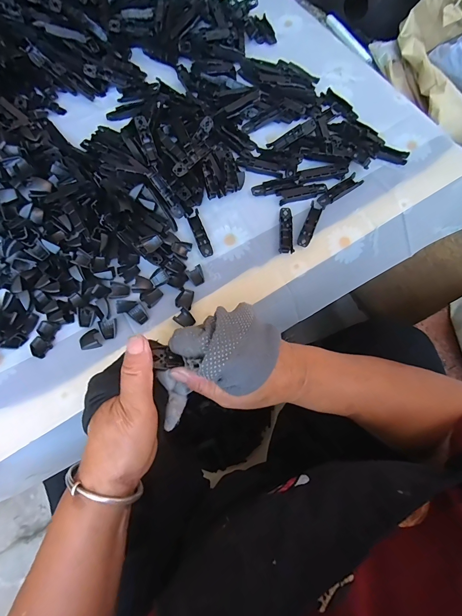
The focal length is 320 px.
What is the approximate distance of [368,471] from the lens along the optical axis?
0.241 meters

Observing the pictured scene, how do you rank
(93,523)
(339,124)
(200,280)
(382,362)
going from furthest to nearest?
(339,124), (200,280), (382,362), (93,523)

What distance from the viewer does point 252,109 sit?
44.2cm

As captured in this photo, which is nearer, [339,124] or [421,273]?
[339,124]

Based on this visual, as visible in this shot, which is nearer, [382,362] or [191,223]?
[382,362]

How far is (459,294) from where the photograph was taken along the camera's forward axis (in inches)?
24.22

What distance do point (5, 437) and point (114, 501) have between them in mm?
167

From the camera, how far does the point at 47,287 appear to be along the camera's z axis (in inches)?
13.92

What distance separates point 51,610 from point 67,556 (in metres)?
0.030

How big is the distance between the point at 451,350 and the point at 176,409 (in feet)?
1.515

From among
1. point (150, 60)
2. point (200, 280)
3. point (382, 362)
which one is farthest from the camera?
point (150, 60)

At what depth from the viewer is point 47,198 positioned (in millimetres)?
372

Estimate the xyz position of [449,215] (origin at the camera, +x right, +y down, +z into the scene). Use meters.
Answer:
(0.295, -0.125, 0.426)

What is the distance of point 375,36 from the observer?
2.089 ft

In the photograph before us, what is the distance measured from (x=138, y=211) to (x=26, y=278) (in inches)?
5.72

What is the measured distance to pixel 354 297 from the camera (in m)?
0.912

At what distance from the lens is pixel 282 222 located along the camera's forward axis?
391 mm

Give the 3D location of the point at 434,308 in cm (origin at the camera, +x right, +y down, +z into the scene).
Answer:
(43.6, 0.2, 67.8)

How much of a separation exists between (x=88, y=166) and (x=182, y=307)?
228 mm

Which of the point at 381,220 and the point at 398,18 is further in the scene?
the point at 398,18

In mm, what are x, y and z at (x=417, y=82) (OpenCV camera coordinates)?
(340, -413, 578)

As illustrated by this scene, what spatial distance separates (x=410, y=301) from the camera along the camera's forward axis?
0.718 meters

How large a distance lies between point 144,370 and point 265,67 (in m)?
0.471
